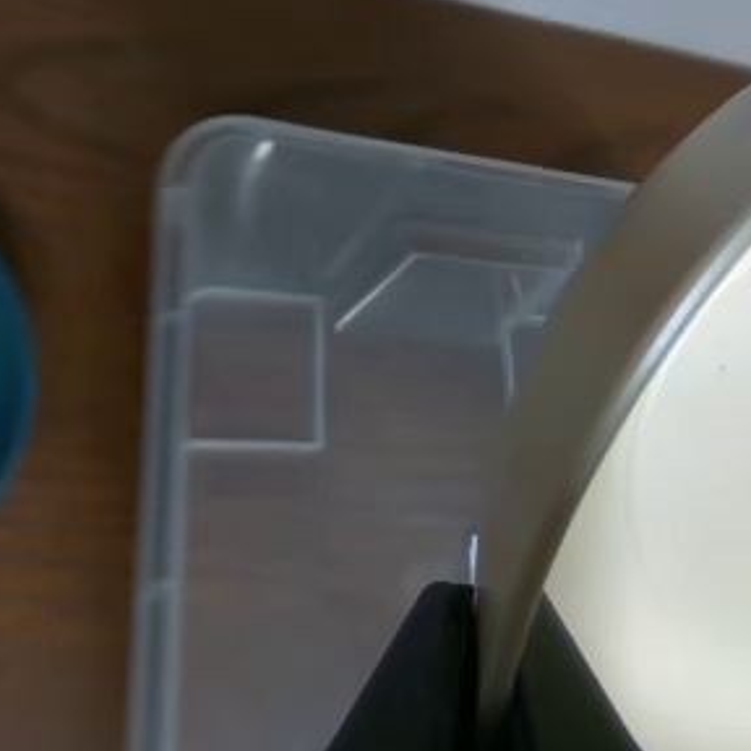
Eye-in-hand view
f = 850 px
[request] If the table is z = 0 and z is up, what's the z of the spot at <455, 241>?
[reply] 0.092 meters
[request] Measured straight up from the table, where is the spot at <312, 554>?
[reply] 0.000 meters
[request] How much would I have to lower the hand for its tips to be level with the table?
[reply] 0.302 meters
